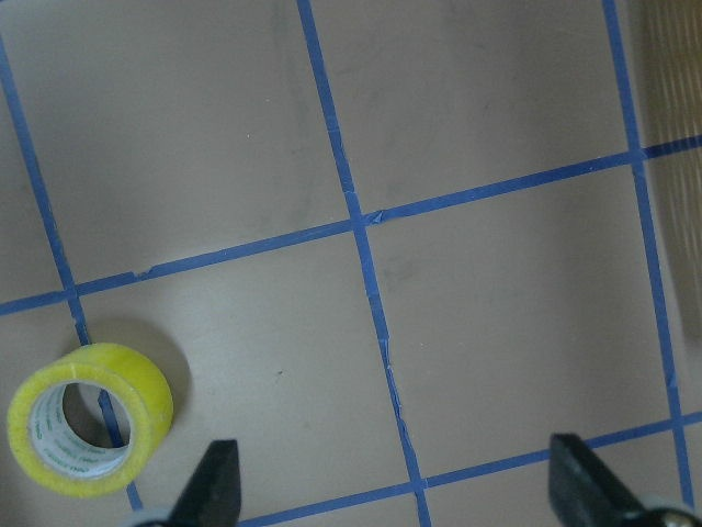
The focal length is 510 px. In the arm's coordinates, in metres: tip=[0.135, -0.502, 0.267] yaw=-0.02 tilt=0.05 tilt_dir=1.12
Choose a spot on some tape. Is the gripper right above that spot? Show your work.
Tape: pixel (74, 467)
Spot straight below the gripper: (361, 311)
Gap right in the image ≈ -0.235 m
Gap up in the image ≈ -0.117 m
Image right, in the arm's axes = (cos(yaw), sin(yaw)) = (cos(-0.02), sin(-0.02)) = (1.000, -0.020)
Image up, in the arm's axes = (-sin(yaw), cos(yaw)) = (0.020, 1.000)
Move = gap right * image right + gap up * image up = -0.235 * (1.000, -0.020) + (-0.117) * (0.020, 1.000) = (-0.237, -0.112) m
Target = tip + move = (0.135, -0.502) + (-0.237, -0.112) = (-0.102, -0.614) m
Length of the move = sqrt((-0.237)^2 + (-0.112)^2) = 0.262 m
Lined up (within 0.02 m)? 0.262 >= 0.02, so no
